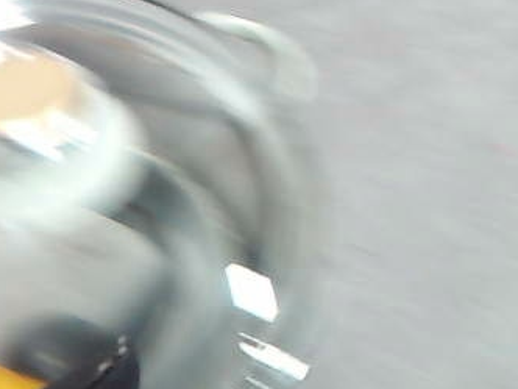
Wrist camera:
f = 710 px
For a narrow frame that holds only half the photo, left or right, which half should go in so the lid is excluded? Right.
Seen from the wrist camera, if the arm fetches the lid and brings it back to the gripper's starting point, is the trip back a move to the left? No.
